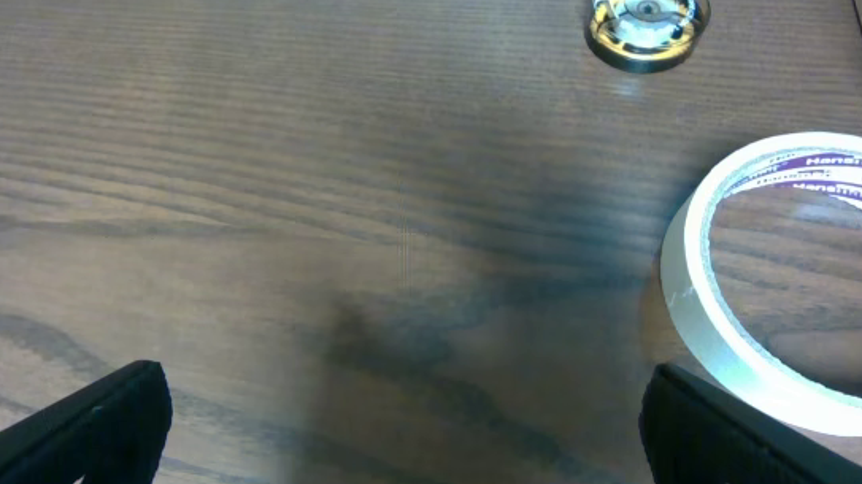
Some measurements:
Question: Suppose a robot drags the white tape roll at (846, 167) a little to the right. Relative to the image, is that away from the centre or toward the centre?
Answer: away from the centre

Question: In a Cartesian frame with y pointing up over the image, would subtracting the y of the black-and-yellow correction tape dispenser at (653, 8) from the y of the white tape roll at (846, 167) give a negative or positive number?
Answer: negative

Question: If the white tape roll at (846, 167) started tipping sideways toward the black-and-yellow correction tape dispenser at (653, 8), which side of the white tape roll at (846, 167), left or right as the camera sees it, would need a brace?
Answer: left

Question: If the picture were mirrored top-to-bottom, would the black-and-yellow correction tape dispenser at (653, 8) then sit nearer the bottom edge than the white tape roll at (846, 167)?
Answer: yes

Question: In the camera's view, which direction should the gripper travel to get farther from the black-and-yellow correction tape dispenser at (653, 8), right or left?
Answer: left

